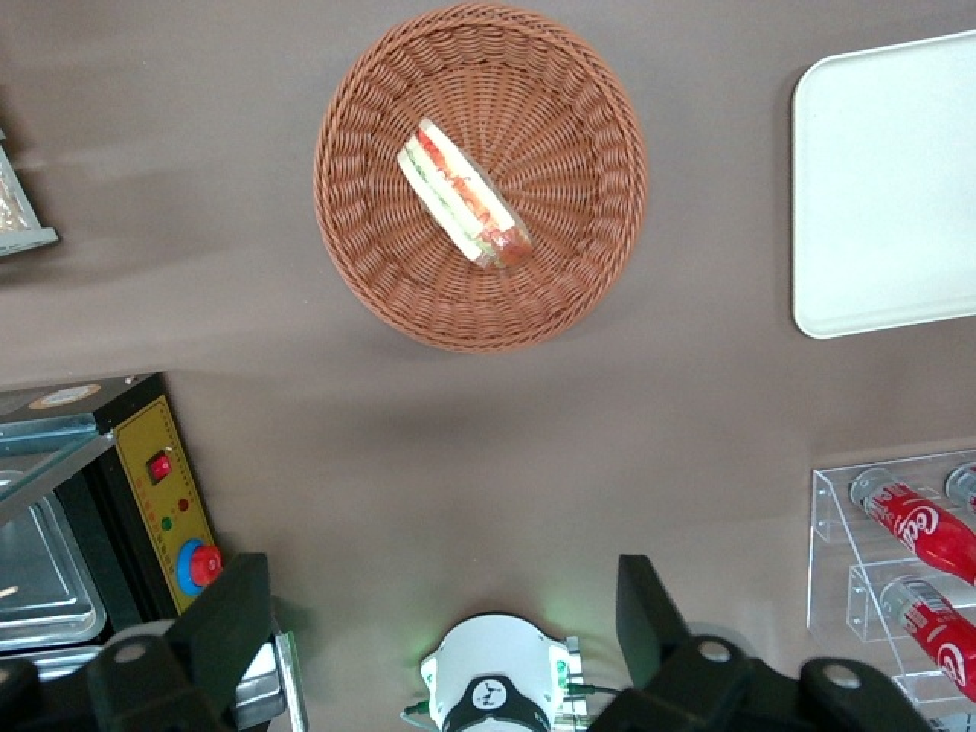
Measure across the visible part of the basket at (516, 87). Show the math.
Real span ≈ 28.6 cm
Edges: (331, 104), (629, 252)
Span in pixels = sqrt((629 - 331)^2 + (252 - 104)^2) = 333 px
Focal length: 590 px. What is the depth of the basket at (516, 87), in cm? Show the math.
Depth = focal length * real span / span in pixels = 590 * 28.6 / 333 = 50.7 cm
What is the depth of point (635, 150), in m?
0.504
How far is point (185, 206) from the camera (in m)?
0.575
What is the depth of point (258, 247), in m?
0.588
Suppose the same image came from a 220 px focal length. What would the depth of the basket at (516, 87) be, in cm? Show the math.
Depth = focal length * real span / span in pixels = 220 * 28.6 / 333 = 18.9 cm
